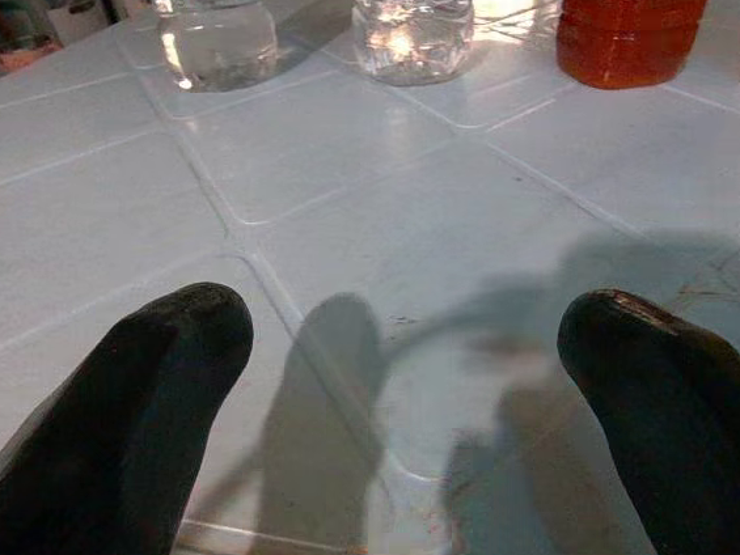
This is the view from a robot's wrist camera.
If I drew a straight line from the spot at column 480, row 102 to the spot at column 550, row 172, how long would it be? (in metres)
0.072 m.

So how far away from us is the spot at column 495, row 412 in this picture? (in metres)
0.123 m.

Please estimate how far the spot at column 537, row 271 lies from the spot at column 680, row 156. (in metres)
0.095 m.

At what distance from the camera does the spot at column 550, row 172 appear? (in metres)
0.201 m.

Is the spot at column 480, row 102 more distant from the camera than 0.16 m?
Yes.

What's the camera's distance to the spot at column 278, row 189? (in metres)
0.206 m.

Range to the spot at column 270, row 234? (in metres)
0.183 m.

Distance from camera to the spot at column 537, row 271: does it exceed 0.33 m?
No.

